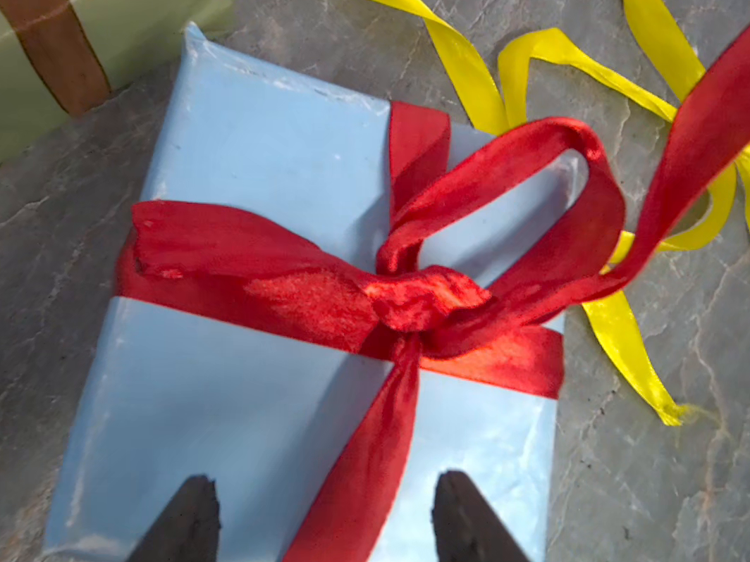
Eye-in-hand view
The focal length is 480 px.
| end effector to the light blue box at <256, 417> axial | 0.9 inches |
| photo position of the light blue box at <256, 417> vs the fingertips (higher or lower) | higher |
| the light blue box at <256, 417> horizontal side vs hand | left |
